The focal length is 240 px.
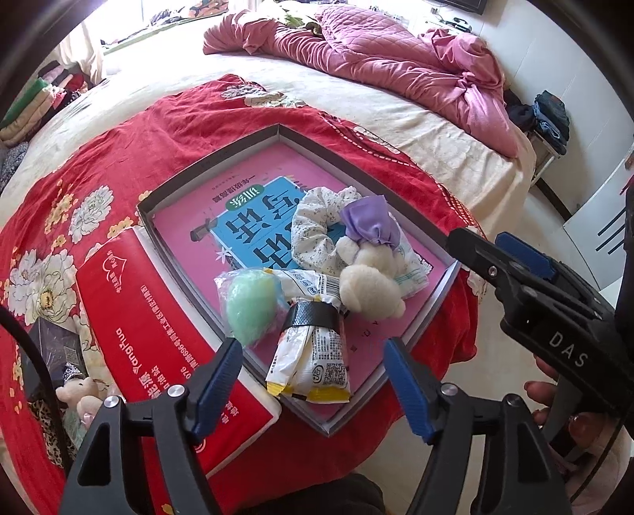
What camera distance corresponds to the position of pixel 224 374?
8.9 cm

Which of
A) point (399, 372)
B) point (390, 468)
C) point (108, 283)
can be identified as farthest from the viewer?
point (390, 468)

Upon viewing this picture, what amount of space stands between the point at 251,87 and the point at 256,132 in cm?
29.7

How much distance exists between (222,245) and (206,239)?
0.83 inches

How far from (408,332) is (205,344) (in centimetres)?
17.2

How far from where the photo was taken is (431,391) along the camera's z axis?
0.073 m

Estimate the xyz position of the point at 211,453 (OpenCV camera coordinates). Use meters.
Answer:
(-0.055, 0.094, 0.095)

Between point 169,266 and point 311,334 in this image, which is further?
point 169,266

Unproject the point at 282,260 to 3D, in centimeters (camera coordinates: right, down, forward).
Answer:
(-3.2, -1.6, 23.7)

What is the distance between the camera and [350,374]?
0.646 feet

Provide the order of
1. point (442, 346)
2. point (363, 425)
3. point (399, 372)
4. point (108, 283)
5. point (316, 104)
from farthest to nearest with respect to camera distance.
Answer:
1. point (316, 104)
2. point (442, 346)
3. point (363, 425)
4. point (108, 283)
5. point (399, 372)

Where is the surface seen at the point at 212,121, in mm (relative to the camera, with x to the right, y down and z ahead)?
(-174, -265, 325)

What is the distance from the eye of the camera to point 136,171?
0.943 feet

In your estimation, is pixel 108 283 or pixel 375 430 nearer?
pixel 108 283

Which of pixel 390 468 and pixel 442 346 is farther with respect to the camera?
pixel 390 468

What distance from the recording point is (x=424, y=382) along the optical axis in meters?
0.078

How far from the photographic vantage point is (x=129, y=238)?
14.5 cm

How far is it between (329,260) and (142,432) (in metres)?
0.188

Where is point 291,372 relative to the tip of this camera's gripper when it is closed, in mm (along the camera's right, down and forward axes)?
(-14, 22, 8)

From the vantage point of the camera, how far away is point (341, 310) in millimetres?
185

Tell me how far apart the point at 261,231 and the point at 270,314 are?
0.106 m

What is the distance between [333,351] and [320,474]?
138 mm

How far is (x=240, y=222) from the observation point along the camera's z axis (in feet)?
0.827

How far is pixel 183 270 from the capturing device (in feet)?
0.729

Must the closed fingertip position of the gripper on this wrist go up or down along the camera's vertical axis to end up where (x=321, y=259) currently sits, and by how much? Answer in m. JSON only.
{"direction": "up", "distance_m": 0.050}

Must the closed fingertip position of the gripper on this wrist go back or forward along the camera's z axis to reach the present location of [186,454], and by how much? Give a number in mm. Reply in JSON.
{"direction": "back", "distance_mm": 84}

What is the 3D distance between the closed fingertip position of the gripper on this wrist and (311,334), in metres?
0.023
